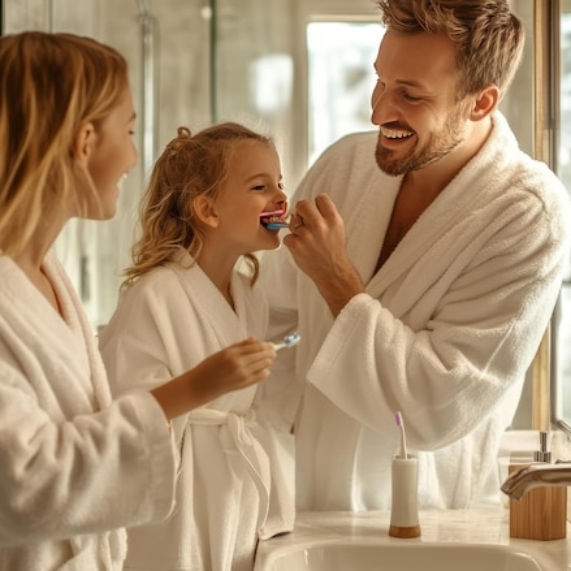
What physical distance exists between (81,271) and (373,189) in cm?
104

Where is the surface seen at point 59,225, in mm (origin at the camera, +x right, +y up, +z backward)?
(-270, 71, -1279)

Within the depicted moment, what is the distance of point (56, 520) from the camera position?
1.11 meters

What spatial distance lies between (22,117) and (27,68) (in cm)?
6

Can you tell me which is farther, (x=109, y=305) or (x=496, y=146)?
(x=109, y=305)

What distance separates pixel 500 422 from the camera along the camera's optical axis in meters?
1.79

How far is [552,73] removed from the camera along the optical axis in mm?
2046

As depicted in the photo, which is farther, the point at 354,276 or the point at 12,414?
the point at 354,276

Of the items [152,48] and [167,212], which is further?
[152,48]

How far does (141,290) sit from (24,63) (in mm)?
473

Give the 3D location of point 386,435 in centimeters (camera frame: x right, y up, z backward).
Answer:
(16, -24, -171)

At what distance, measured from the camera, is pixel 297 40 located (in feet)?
10.3

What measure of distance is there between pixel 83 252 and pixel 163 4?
0.89 metres

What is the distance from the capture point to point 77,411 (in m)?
1.20

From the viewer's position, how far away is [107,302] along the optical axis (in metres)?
2.76

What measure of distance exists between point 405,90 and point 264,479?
0.66 meters

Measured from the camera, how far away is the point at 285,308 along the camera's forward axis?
6.17 feet

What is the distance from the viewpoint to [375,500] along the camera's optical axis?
1.76m

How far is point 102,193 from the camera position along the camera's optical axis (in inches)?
50.0

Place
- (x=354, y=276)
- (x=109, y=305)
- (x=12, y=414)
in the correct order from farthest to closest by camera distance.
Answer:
1. (x=109, y=305)
2. (x=354, y=276)
3. (x=12, y=414)

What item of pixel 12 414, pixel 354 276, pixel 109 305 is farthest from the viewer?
pixel 109 305

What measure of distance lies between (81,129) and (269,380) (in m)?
0.71

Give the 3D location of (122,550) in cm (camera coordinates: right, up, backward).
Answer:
(-20, -33, -133)
